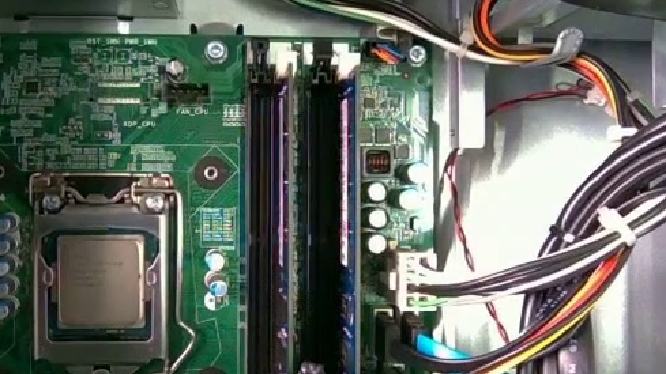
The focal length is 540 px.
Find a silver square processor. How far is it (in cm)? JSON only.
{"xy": [100, 265], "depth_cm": 18.6}
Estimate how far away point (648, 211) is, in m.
0.14
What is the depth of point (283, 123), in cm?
18.5
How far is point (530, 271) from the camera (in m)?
0.15
